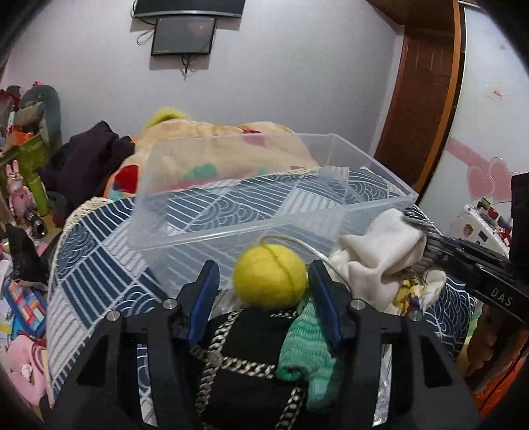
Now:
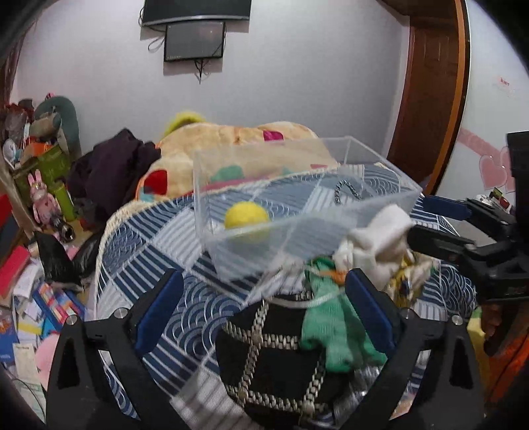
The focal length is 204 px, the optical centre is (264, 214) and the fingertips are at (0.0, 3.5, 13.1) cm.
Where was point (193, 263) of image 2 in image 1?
[141, 272]
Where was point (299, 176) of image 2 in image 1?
[274, 177]
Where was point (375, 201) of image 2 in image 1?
[360, 207]
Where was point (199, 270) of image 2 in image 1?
[147, 280]
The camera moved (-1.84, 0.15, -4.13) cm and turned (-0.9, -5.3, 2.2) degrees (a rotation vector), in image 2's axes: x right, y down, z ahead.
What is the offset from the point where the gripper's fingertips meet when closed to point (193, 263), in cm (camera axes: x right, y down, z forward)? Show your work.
Same point in image 1: (141, 272)
Lens distortion: too large to triangulate
Depth by eye ~ 21.0 cm
Right of the camera ~ -7.9 cm
Down from the camera ~ 5.4 cm
From the fingertips = (right, down, depth) - fingertips = (-7.9, 5.4, 21.0) - (0.0, 3.5, 13.1) = (-7.9, 1.9, 7.9) cm
Between the fingers? no
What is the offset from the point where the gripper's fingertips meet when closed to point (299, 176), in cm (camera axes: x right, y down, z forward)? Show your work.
Same point in image 1: (274, 177)
Lens distortion: small
With the camera's turn undone = (274, 177) rotated by (0.9, 5.3, -2.2) degrees = (292, 173)
Shift in x = 292 - 299 = -7 px, too small to triangulate
Depth by eye ~ 34.1 cm
Right of the camera = (x - centre x) * depth / focal length = (299 - 264) * 34.1 / 204 = 5.9 cm
Down from the camera = (y - centre y) * depth / focal length = (176 - 214) * 34.1 / 204 = -6.4 cm
From the fingertips = (right, down, depth) - fingertips = (5.9, -6.4, 34.1) - (0.0, 3.5, 13.1) = (5.9, -9.9, 21.0) cm
Between the fingers? no
